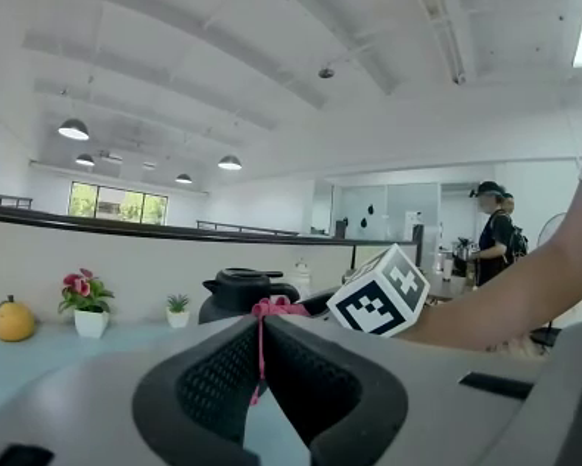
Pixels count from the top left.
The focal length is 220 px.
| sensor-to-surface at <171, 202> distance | 5.01 meters |
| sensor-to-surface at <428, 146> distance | 3.17 meters |
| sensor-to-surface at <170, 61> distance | 2.68 meters |
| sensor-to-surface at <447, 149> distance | 2.99 meters |
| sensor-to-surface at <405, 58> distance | 2.50 meters |
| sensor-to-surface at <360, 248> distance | 1.40 meters |
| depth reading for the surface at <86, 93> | 2.69 meters |
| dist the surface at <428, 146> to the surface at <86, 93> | 6.27 meters |
